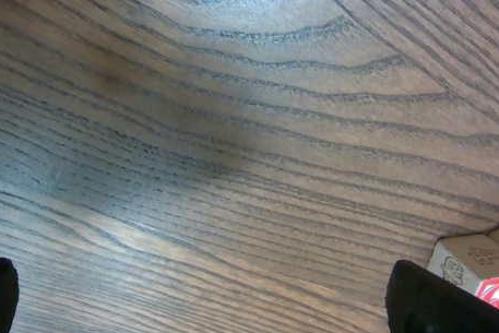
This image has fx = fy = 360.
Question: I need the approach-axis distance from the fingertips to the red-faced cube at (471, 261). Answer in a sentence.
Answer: Looking down the gripper's axis, the fingertips are behind the red-faced cube at (471, 261) by 0.069 m.

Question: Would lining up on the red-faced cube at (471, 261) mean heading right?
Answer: Yes

